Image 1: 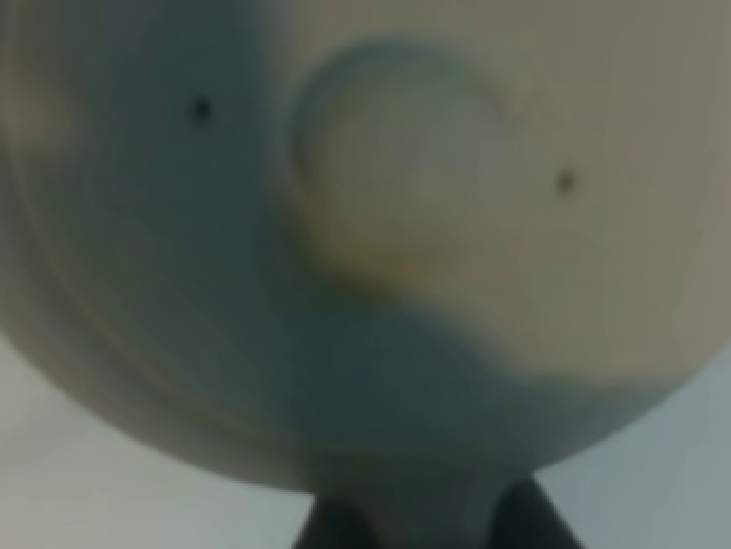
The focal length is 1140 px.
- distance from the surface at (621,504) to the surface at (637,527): 0.01 m
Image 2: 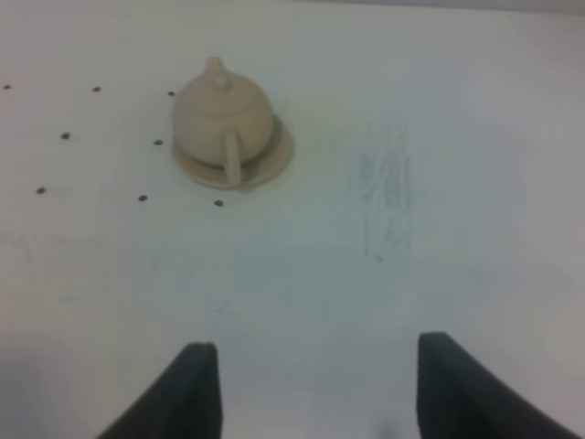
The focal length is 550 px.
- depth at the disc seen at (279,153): 0.49 m
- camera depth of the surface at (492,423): 0.08 m
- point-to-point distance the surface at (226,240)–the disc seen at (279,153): 0.10 m
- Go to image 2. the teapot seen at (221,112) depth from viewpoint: 0.44 m
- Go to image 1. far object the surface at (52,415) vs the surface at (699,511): the surface at (699,511)
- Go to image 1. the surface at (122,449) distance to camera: 0.28 m
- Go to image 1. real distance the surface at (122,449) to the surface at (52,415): 0.03 m
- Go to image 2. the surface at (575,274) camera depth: 0.41 m
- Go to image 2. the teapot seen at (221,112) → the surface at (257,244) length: 0.11 m
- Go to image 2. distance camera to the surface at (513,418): 0.08 m
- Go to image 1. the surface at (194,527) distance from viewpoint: 0.32 m
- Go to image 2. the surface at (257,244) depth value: 0.44 m
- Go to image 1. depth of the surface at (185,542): 0.32 m
